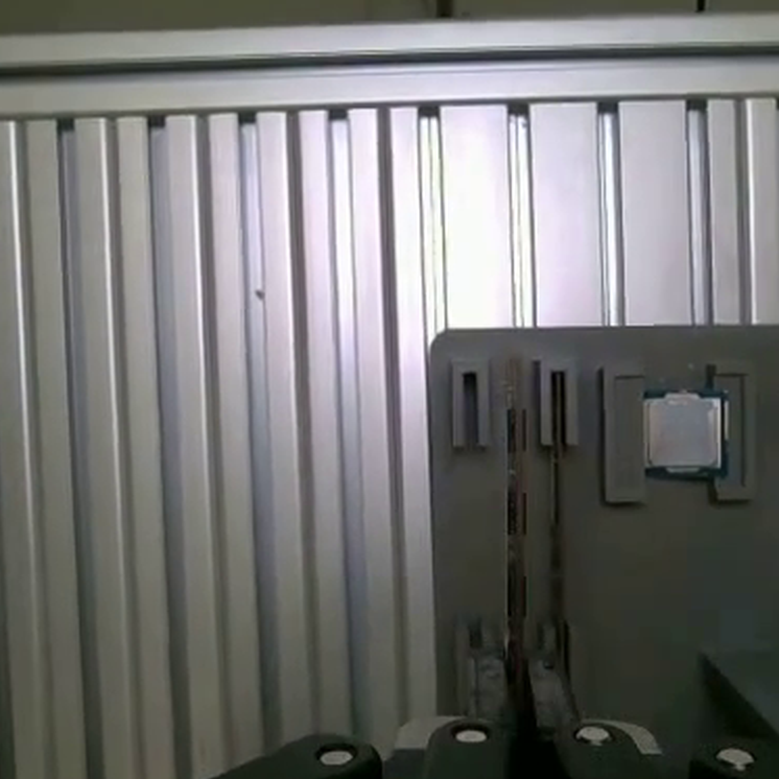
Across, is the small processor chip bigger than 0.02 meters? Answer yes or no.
yes
